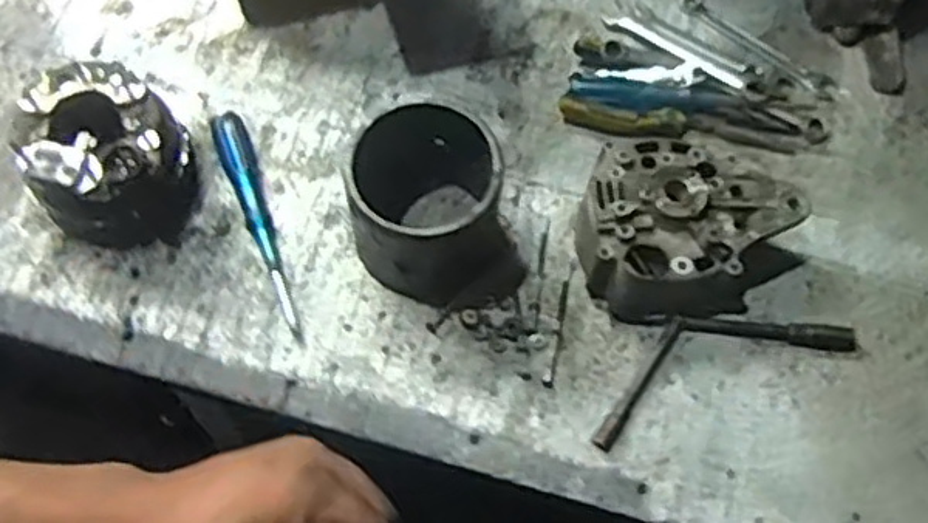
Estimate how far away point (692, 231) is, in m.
0.661
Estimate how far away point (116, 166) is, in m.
0.657
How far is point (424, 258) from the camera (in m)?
0.625
